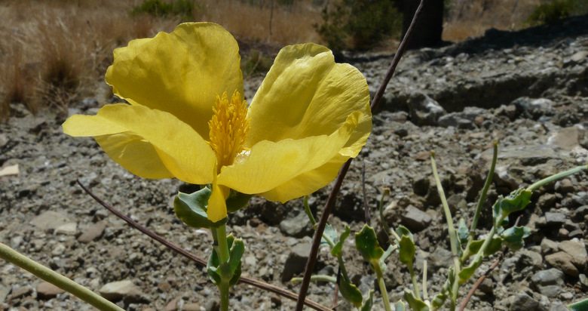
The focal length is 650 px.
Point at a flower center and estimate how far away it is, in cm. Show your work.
Location: (228, 128)
Opposite edges: (219, 172), (235, 90)
Size in the image = sqrt((235 - 219)^2 + (172 - 90)^2) = 84 px
Real size: about 2.2 cm
Depth = focal length * real size / size in the image = 650 * 2.2 / 84 = 17.0 cm
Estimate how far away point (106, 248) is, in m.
0.381
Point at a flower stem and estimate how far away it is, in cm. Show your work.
Location: (450, 229)
Opposite edges: (433, 151), (454, 308)
Size in the image = sqrt((454 - 433)^2 + (308 - 151)^2) = 158 px
Real size: about 6.0 cm
Depth = focal length * real size / size in the image = 650 * 6.0 / 158 = 24.7 cm
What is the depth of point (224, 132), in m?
0.174
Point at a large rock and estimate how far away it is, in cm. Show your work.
Location: (123, 291)
Opposite edges: (99, 289), (145, 296)
Size in the image = sqrt((145 - 99)^2 + (296 - 289)^2) = 47 px
Real size: about 2.4 cm
Depth = focal length * real size / size in the image = 650 * 2.4 / 47 = 33.2 cm
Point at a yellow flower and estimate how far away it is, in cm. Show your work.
Location: (222, 122)
Opposite edges: (70, 118), (371, 129)
Size in the image = sqrt((371 - 70)^2 + (129 - 118)^2) = 301 px
Real size: about 8.1 cm
Depth = focal length * real size / size in the image = 650 * 8.1 / 301 = 17.5 cm
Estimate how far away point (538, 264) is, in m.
0.297
